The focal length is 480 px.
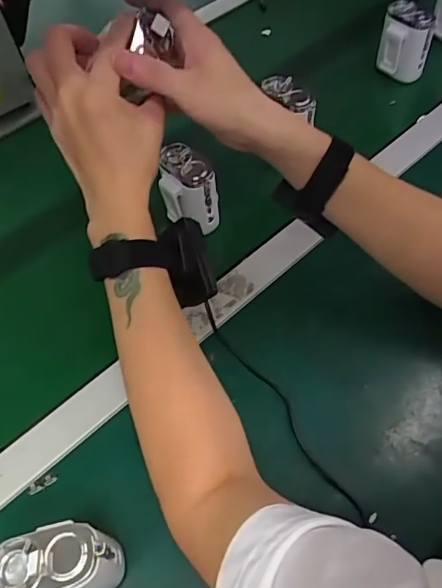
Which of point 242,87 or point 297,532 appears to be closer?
point 297,532

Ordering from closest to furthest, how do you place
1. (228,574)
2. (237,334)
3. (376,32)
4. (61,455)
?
(228,574) → (61,455) → (237,334) → (376,32)

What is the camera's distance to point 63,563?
295mm

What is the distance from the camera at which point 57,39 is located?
34.6 cm

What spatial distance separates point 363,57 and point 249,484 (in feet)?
2.146

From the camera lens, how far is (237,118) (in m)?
0.367

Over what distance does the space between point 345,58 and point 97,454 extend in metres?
0.650

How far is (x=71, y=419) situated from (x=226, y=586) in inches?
9.82

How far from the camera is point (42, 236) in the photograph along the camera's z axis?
22.16 inches

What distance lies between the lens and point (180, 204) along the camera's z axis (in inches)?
20.16

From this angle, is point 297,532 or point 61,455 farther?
point 61,455

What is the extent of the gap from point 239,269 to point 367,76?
40.1 centimetres

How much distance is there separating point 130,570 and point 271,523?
18.5cm

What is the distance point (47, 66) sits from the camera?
0.350 m

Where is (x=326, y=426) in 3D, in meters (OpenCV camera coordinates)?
(0.092, 0.115, 0.417)

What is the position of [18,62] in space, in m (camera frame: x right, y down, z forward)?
(-0.277, -0.318, 0.665)

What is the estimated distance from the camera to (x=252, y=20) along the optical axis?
796 mm

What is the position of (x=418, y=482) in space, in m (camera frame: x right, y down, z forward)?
(0.158, 0.152, 0.385)

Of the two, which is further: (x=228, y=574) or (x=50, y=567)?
(x=50, y=567)

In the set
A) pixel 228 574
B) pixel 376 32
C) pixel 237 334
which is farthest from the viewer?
pixel 376 32

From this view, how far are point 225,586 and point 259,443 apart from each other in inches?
7.19

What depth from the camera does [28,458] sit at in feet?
1.348

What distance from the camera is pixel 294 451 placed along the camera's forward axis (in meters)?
0.402
